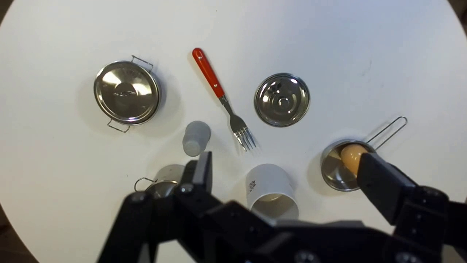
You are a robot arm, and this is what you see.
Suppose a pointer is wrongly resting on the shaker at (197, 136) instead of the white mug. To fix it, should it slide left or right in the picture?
right
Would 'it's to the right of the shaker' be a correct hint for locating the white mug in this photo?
yes
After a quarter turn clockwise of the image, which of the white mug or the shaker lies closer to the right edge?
the shaker
